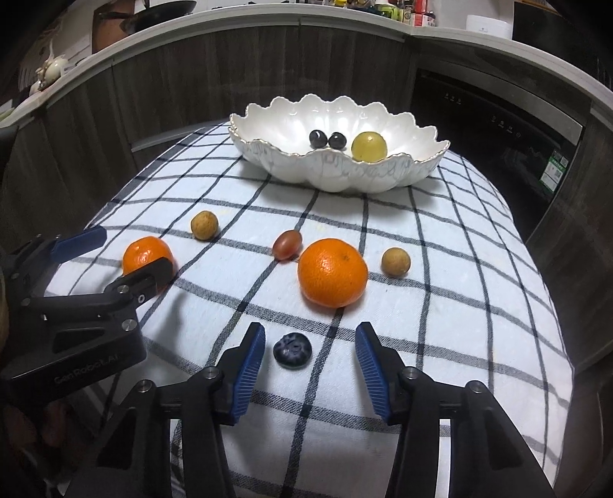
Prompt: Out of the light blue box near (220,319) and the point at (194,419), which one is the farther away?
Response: no light blue box visible

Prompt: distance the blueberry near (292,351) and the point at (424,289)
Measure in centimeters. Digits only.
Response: 11.3

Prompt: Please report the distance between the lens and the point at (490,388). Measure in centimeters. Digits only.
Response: 11.2

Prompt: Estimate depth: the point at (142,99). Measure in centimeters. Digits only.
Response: 45.9

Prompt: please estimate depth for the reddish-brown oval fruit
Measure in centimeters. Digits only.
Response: 18.0

